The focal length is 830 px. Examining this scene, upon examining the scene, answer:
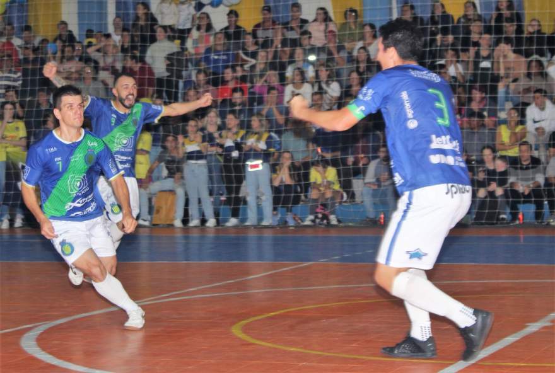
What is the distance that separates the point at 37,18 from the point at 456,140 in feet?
48.7

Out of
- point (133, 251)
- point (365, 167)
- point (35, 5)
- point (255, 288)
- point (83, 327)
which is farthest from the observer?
point (35, 5)

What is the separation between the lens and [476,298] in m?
7.62

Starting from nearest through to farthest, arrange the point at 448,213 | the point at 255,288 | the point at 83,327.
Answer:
1. the point at 448,213
2. the point at 83,327
3. the point at 255,288

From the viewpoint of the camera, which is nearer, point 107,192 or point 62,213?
point 62,213

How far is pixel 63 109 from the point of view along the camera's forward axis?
22.8ft

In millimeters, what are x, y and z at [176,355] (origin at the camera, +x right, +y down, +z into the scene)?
(-673, 1133, 5570)

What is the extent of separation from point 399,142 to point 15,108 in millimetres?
13000

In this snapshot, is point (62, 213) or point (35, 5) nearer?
point (62, 213)

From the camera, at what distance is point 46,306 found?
7.77 meters

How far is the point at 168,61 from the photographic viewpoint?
17.1 m

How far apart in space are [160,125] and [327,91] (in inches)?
138

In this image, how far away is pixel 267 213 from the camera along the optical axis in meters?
15.4

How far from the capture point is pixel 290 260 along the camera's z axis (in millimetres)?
10773

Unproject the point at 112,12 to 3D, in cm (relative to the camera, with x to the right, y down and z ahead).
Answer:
(-359, -380, 1814)

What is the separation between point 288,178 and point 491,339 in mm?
9807

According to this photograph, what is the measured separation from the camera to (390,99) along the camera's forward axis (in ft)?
16.9

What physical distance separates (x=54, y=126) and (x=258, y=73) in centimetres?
404

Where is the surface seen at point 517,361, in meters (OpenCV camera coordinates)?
(1.48, 1.08, 5.13)

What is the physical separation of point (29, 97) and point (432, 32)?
821cm

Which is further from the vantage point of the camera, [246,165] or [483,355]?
[246,165]

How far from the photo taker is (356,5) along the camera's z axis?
17016 mm

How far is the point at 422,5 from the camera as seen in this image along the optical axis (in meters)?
16.2
